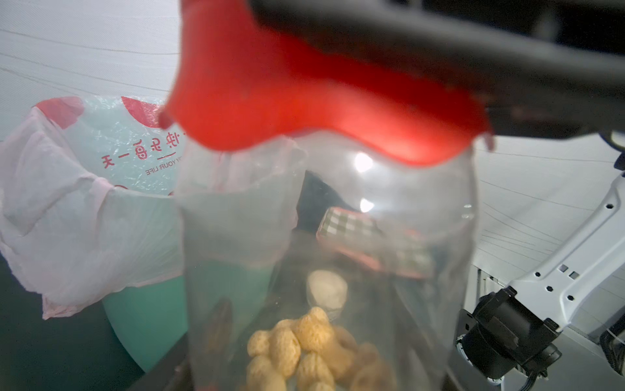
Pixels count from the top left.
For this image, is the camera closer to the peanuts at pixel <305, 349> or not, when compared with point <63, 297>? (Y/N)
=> Y
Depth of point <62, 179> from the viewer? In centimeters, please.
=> Its depth is about 13.3 cm.
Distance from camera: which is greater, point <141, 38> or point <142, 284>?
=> Point <141, 38> is farther.
